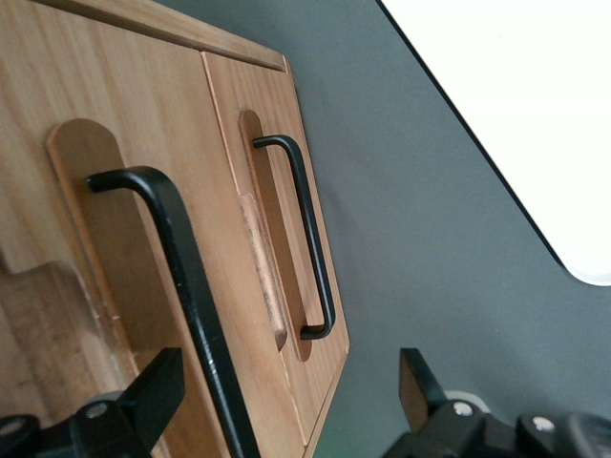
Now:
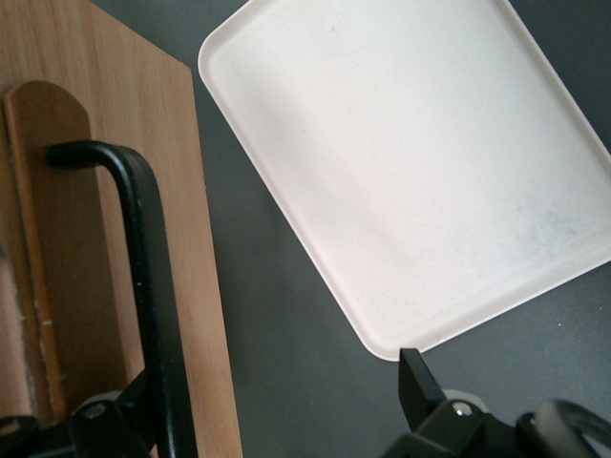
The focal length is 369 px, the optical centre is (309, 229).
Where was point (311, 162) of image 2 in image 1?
[509, 74]
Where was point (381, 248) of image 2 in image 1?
[593, 167]
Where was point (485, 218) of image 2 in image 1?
out of view
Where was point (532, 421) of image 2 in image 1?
on the gripper
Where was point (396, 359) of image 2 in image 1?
[603, 284]
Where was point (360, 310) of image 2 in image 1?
[561, 236]
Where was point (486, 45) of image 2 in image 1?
out of view
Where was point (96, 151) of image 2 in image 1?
moved
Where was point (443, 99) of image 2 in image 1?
out of view
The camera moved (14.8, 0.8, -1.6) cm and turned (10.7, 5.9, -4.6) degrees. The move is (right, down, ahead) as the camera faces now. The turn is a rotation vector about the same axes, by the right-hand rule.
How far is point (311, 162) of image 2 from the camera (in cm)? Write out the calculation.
Same point in image 1: (509, 74)
Lens distortion: small
Without the rotation = (509, 74) rotated by (-10.7, -5.9, 4.6) degrees = (461, 168)
Shift in x = 461 − 311 = 150 px
Pixels from centre = 461 − 309 = 152 px
Depth = (focal length × move right − pixels from centre × move ahead) ÷ shift = (369 × 14.8 − 152 × (-1.6)) ÷ 150 = (5461.2 − (-243.2)) ÷ 150 = 5704.4 ÷ 150 = 38.0 cm
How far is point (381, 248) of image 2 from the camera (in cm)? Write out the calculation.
Same point in image 1: (593, 167)
Lens distortion: small
Without the rotation = (593, 167) rotated by (-10.7, -5.9, 4.6) degrees = (536, 258)
Shift in x = 536 − 381 = 155 px
Pixels from centre = 536 − 309 = 227 px
Depth = (focal length × move right − pixels from centre × move ahead) ÷ shift = (369 × 14.8 − 227 × (-1.6)) ÷ 155 = (5461.2 − (-363.2)) ÷ 155 = 5824.4 ÷ 155 = 37.6 cm
